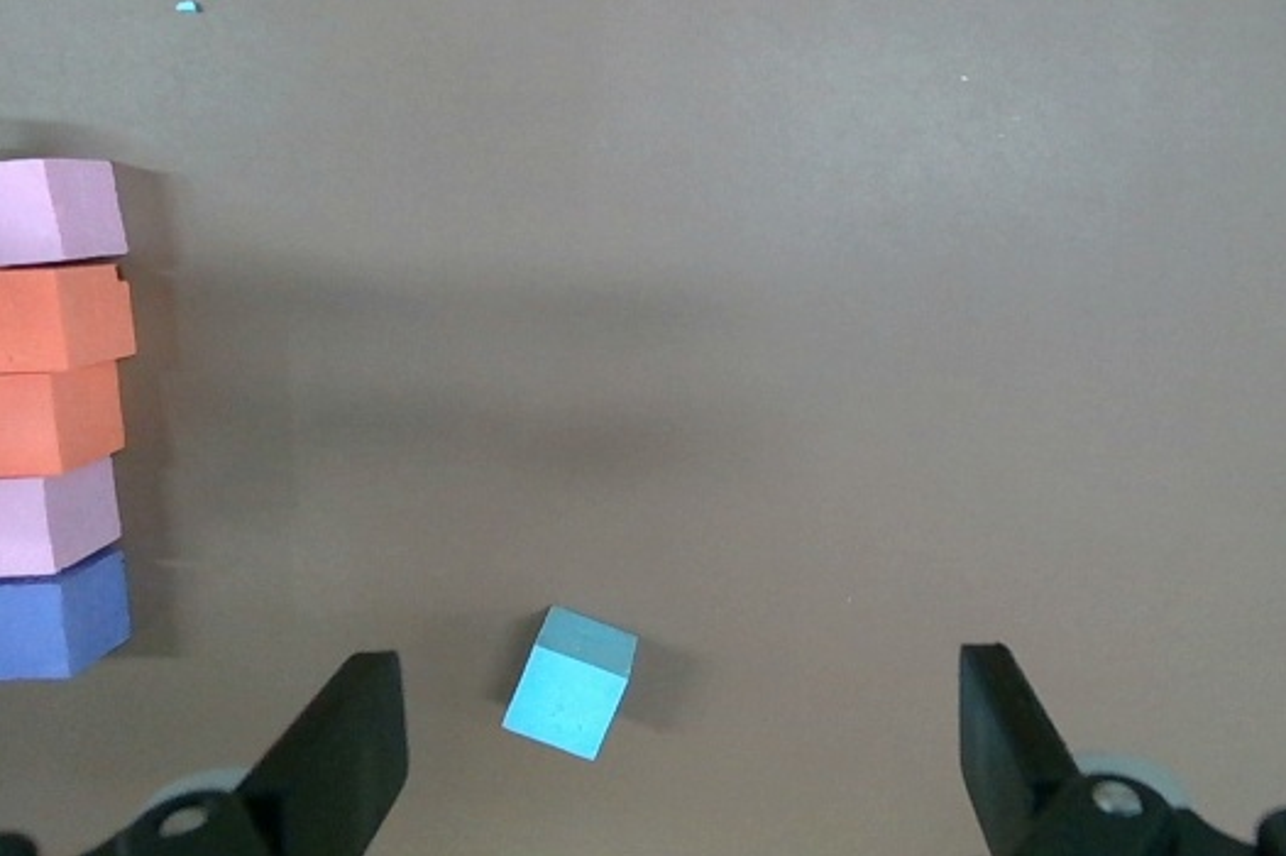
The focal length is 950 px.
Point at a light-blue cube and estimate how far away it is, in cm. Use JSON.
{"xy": [570, 690], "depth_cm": 57.5}
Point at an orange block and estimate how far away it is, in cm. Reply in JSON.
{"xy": [52, 316], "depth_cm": 53.9}
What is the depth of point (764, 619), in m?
0.629
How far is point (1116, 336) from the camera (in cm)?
60.6
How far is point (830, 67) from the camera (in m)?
0.585
